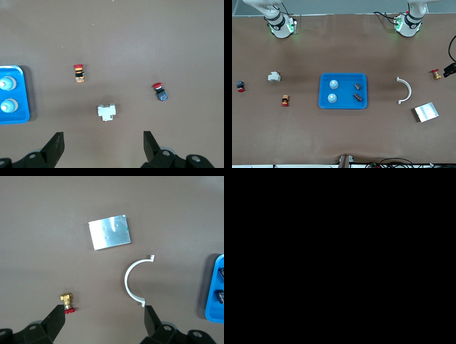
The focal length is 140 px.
For this image, is the red push button at column 160, row 92 less than 0.2 metres away from the camera? Answer yes or no.
no
how far away is the orange-banded button at column 79, row 73 from the white breaker at column 107, row 112
It comes to 0.207 metres.
Find the depth of the spot at pixel column 13, row 78.
Roughly 0.610 metres.
Please determine how far apart the red push button at column 160, row 92 and the spot at pixel column 102, row 133 are.
It's about 0.334 metres.
How far do you reckon the spot at pixel column 213, row 38 is from the spot at pixel column 200, row 96?
0.257 metres or so.
So how far away from us is the orange-banded button at column 79, row 73 in this picture?
Estimated at 0.583 metres.
